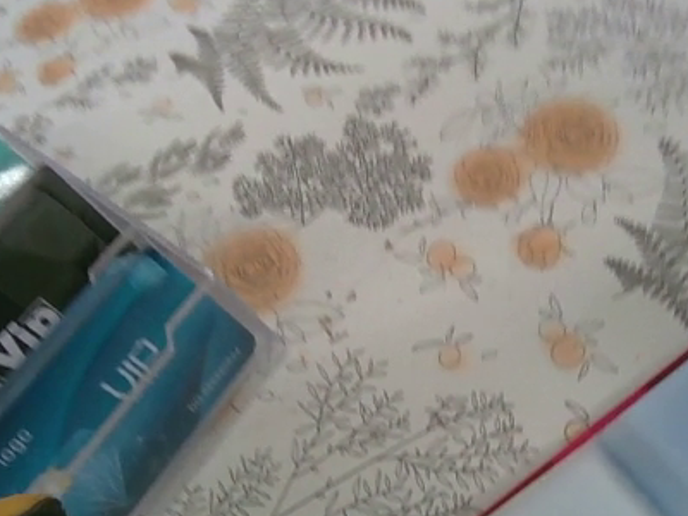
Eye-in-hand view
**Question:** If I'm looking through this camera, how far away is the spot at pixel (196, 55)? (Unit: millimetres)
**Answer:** Approximately 341 mm.

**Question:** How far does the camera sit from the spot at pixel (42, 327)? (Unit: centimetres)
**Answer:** Approximately 23.0 cm.

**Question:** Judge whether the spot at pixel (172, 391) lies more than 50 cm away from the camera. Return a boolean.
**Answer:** False

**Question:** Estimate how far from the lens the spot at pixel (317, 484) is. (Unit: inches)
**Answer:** Approximately 9.2 in.

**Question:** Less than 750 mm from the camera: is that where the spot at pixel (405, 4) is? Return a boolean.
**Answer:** True

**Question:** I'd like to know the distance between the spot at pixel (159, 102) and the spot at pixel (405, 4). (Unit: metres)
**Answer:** Approximately 0.130 m.

